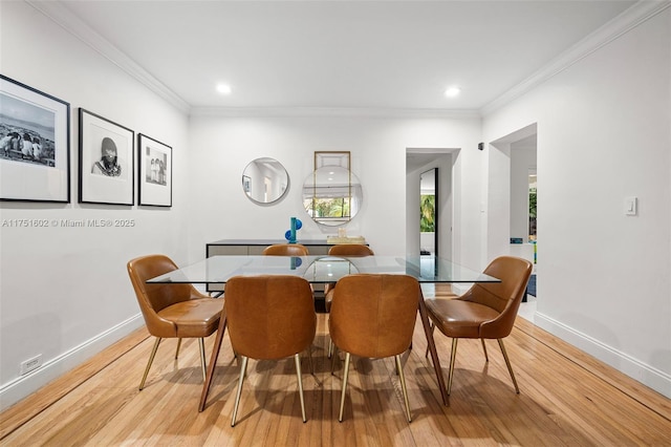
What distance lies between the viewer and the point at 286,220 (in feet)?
13.3

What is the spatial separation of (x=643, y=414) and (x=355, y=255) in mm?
2109

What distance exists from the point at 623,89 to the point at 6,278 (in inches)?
166

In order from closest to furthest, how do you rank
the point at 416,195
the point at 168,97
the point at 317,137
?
the point at 168,97 → the point at 317,137 → the point at 416,195

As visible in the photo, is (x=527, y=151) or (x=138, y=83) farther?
(x=527, y=151)

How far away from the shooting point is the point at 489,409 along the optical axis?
1.73 metres

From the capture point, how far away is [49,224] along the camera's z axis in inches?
79.0

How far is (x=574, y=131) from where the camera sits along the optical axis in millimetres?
2584

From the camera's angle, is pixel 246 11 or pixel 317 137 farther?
pixel 317 137

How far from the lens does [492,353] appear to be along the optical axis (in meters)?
2.44

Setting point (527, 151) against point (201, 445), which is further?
point (527, 151)

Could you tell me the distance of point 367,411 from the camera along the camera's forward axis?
1.71 metres

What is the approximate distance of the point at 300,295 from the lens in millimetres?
1530

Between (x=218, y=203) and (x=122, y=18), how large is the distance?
7.28 feet

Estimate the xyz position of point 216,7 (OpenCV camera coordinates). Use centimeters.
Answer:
(-81, -147, 204)

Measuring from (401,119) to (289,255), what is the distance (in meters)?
2.45

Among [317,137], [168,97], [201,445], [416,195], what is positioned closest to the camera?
[201,445]

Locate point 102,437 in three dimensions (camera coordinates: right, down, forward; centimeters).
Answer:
(-118, 108, 151)

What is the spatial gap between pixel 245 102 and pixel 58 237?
7.99 ft

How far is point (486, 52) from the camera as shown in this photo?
8.52ft

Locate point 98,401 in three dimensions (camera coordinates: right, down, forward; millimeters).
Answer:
(-1423, 1065, 1789)

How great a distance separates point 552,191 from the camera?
9.30 feet

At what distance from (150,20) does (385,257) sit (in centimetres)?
260
